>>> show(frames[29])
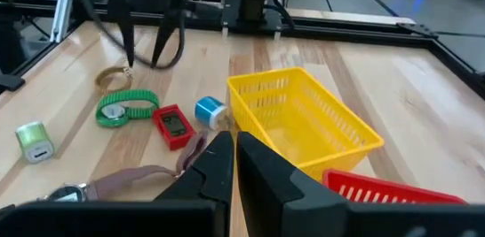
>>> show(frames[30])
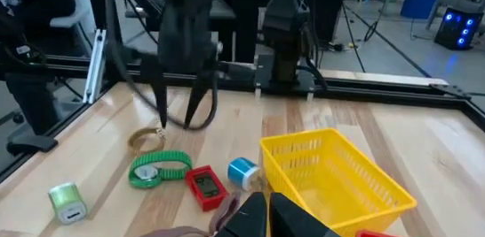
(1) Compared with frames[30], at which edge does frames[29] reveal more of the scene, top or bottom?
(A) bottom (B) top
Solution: A
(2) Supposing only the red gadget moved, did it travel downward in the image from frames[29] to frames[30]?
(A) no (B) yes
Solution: B
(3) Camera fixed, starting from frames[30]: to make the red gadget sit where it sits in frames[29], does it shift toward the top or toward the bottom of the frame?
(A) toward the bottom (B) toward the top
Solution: B
